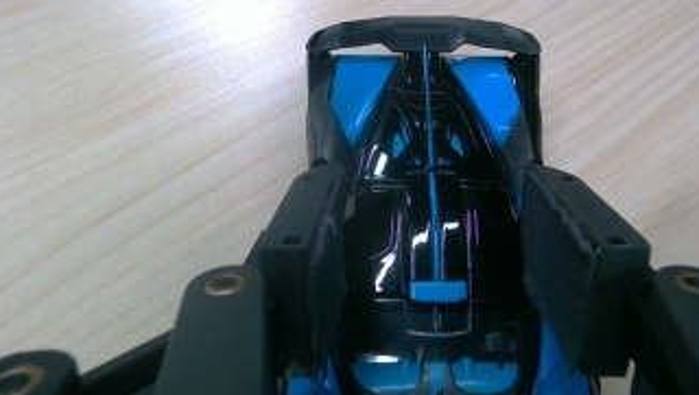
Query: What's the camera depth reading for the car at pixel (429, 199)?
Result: 0.090 m
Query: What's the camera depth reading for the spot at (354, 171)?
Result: 0.102 m
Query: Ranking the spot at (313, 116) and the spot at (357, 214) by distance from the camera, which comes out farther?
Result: The spot at (313, 116)
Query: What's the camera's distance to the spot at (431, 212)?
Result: 0.089 m
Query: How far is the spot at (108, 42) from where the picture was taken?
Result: 0.190 m
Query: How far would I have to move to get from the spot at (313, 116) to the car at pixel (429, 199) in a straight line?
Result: 0.043 m
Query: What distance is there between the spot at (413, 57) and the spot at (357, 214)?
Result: 0.053 m
